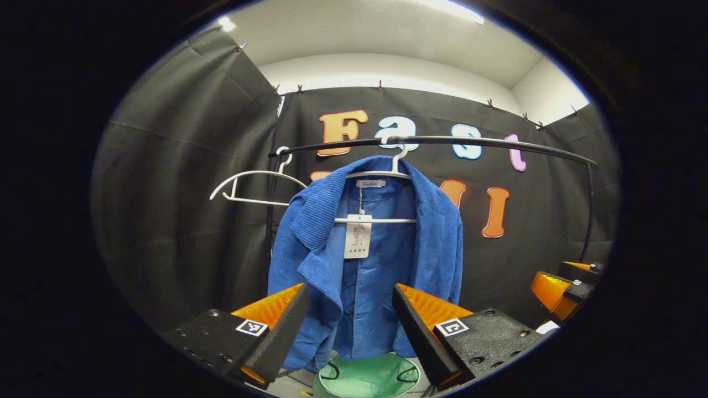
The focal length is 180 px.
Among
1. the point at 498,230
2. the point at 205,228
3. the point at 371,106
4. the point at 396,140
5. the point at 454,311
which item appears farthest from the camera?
the point at 371,106

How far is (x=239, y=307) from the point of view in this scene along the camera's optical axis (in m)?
0.613

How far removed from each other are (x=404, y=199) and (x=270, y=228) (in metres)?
0.379

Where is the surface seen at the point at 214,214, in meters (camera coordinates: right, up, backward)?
(-0.597, -0.060, -0.589)

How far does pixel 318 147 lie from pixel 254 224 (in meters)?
0.680

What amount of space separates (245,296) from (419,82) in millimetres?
1872

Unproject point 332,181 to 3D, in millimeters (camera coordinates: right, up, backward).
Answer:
(-31, 34, -253)

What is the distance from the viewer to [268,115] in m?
0.891

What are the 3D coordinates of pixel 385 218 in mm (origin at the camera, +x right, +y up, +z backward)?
(61, -35, -333)

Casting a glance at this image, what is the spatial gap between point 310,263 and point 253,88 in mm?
1073

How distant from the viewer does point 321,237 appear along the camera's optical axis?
0.238 m

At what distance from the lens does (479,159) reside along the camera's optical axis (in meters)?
0.732

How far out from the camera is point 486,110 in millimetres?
735

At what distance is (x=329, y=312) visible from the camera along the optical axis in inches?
8.98

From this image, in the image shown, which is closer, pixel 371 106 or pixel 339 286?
pixel 339 286

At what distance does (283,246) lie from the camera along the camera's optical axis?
23.7cm

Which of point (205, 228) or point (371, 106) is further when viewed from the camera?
point (371, 106)

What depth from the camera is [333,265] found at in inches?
10.12

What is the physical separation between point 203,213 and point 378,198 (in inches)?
27.25

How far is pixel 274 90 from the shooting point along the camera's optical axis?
34.69 inches

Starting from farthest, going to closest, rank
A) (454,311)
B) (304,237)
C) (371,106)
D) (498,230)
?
1. (371,106)
2. (498,230)
3. (304,237)
4. (454,311)

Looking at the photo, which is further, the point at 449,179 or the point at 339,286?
the point at 449,179

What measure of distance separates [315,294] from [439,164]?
812mm
